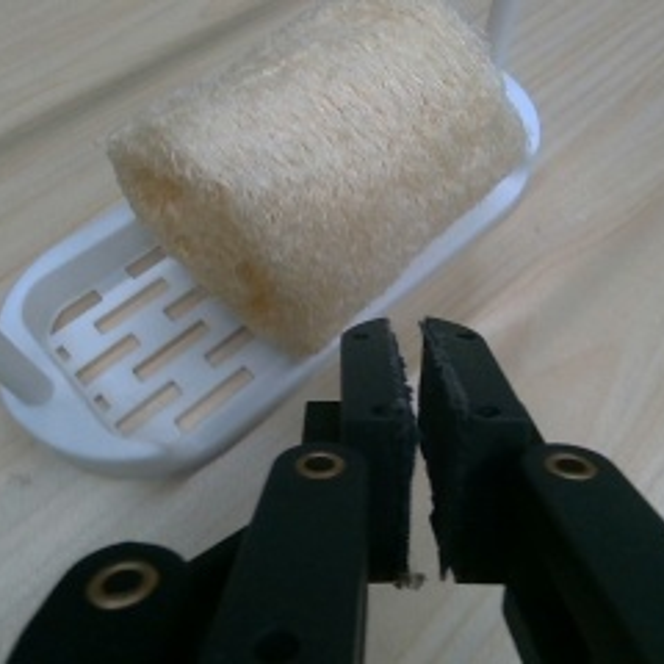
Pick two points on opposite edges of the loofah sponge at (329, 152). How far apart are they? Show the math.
Real size ≈ 5.6 cm
Edges: (249, 55), (414, 256)
Apparent size = √((414 − 249)² + (256 − 55)²) = 260 px
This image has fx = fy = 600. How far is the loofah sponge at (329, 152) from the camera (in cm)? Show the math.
Distance = focal length × real size / apparent size = 600 × 5.6 / 260 = 12.9 cm
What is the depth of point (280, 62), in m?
0.122
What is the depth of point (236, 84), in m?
0.119
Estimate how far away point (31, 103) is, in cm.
19.8
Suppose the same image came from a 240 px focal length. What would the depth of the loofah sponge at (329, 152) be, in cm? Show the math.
Distance = focal length × real size / apparent size = 240 × 5.6 / 260 = 5.2 cm
